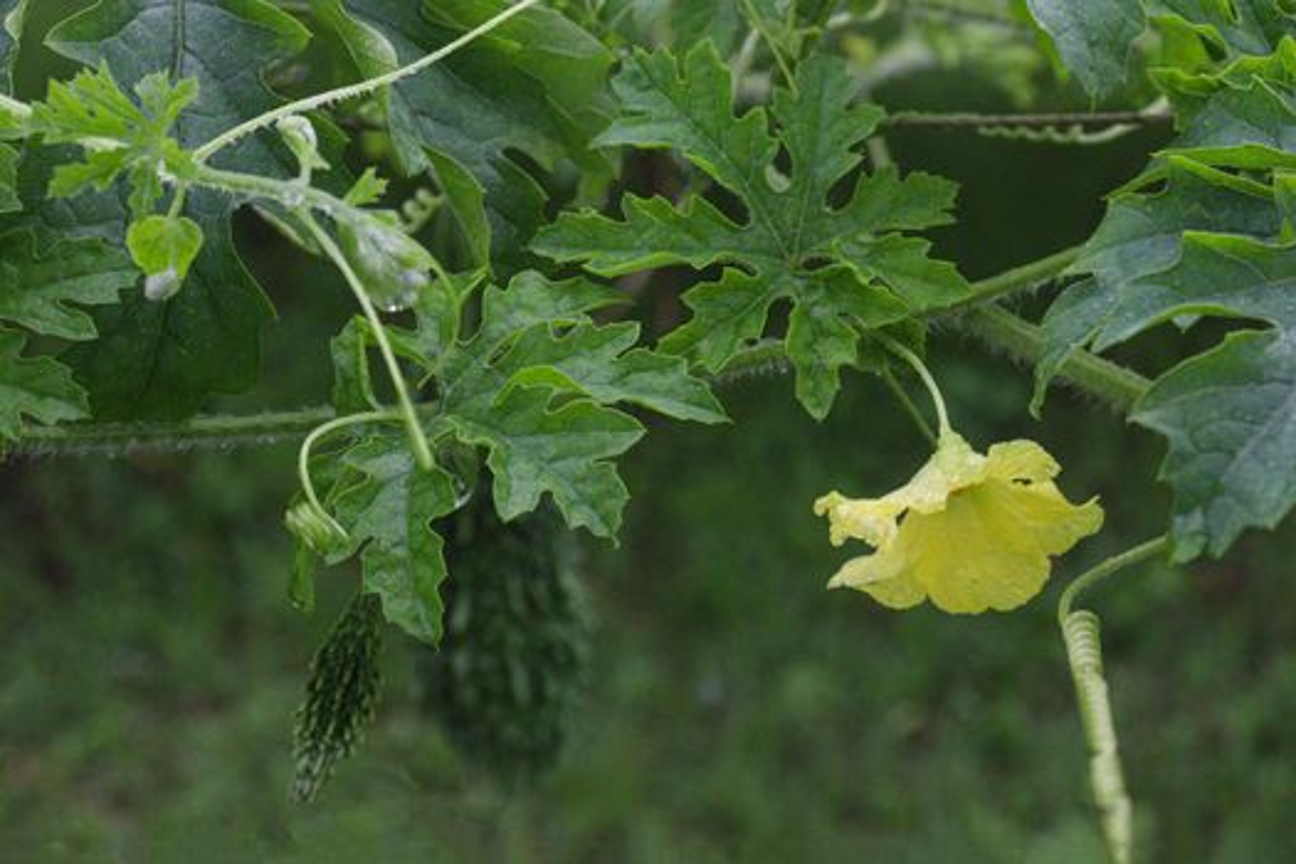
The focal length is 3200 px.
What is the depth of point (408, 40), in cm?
81.7
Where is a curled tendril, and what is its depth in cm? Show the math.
Position in the image: (1060, 134)
Edges: (978, 134), (1134, 132)
Apparent size = sqrt((1134 - 978)^2 + (134 - 132)^2) = 156 px
Physical size: about 4.5 cm
Distance from the camera = focal length * physical size / apparent size = 3200 * 4.5 / 156 = 92.3 cm
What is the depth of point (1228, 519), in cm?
67.9
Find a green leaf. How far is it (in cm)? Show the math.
Position in the image: (768, 223)
Edges: (615, 124), (936, 307)
Apparent size = sqrt((936 - 615)^2 + (307 - 124)^2) = 369 px
Physical size: about 9.1 cm
Distance from the camera = focal length * physical size / apparent size = 3200 * 9.1 / 369 = 78.9 cm
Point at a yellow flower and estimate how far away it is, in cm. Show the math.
Position in the image: (961, 529)
Edges: (833, 544), (1097, 504)
Apparent size = sqrt((1097 - 833)^2 + (544 - 504)^2) = 267 px
Physical size: about 6.4 cm
Distance from the camera = focal length * physical size / apparent size = 3200 * 6.4 / 267 = 76.7 cm
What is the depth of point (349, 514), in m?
0.734
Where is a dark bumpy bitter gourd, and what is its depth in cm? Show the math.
Position in the image: (509, 643)
Edges: (504, 783), (512, 522)
Apparent size = sqrt((512 - 504)^2 + (783 - 522)^2) = 261 px
Physical size: about 8.5 cm
Distance from the camera = focal length * physical size / apparent size = 3200 * 8.5 / 261 = 104.2 cm
